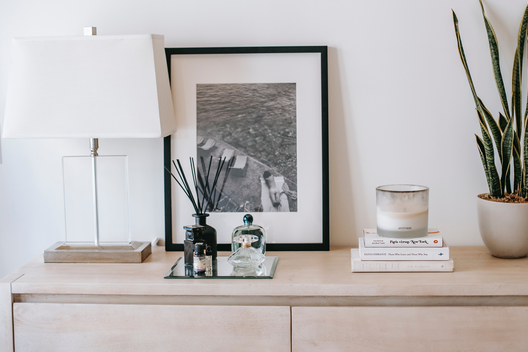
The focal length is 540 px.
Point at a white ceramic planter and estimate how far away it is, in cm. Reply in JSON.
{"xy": [510, 226], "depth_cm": 131.6}
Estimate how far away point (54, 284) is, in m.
1.238
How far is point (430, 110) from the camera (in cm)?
146.6
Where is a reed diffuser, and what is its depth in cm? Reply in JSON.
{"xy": [203, 192], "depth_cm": 146.1}
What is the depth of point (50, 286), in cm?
123.8
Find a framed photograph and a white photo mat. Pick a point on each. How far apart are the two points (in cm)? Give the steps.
Framed photograph: at (253, 141), depth ≈ 145.6 cm
White photo mat: at (305, 137), depth ≈ 145.3 cm
Difference in the image plane ≈ 14.0 cm
Depth difference = 145.6 - 145.3 = 0.3 cm
Straight-line distance = √(difference in the image plane² + depth difference²) = √(14.0² + 0.3²) = 14.0 cm
